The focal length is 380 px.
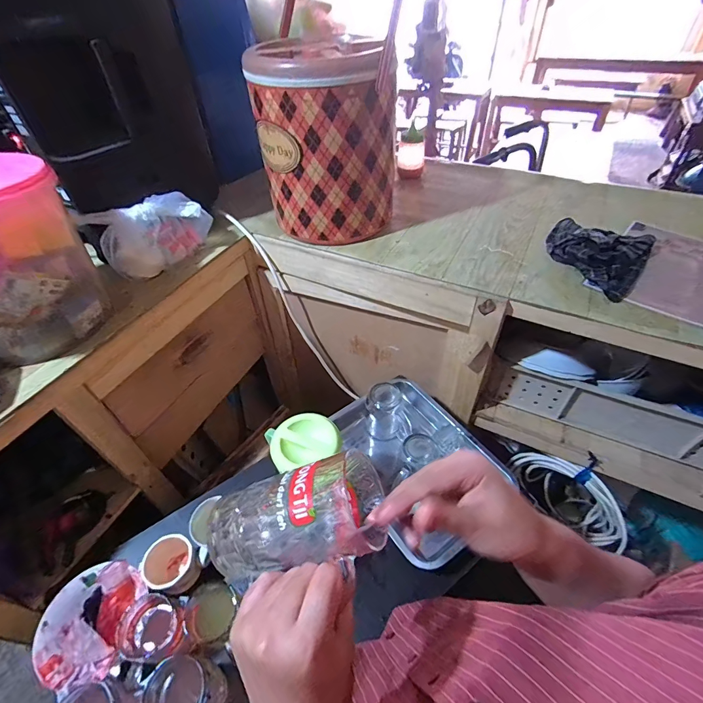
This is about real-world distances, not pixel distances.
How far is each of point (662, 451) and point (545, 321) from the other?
17.53 inches

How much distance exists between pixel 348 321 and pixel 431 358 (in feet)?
0.731

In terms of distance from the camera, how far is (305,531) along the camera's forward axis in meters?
0.260

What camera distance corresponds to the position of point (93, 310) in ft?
2.068

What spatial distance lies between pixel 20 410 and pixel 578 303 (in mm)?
903

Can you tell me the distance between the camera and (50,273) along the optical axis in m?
0.555

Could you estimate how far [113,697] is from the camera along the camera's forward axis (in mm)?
465

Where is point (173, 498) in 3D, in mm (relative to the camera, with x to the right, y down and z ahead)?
(-422, 349, 893)

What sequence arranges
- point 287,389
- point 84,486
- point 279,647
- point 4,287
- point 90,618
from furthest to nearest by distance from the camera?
point 287,389 > point 84,486 > point 90,618 > point 4,287 > point 279,647

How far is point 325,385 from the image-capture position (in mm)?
1152

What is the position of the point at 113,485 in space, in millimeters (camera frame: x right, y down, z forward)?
(-512, 288, 811)

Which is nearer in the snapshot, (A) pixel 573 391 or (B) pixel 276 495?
(B) pixel 276 495

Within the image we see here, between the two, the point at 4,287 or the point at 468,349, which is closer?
the point at 4,287

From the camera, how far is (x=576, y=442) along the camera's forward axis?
83.9 cm

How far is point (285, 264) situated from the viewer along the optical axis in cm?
86.8

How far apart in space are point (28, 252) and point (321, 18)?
2.364ft

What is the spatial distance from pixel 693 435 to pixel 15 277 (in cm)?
120.6

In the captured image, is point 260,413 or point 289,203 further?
point 260,413

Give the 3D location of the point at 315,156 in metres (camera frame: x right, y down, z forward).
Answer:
(-0.065, -0.349, 0.673)

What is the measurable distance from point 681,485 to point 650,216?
24.96 inches

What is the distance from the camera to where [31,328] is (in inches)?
22.20

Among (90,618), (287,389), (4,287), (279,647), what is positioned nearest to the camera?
(279,647)

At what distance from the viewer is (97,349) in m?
0.626
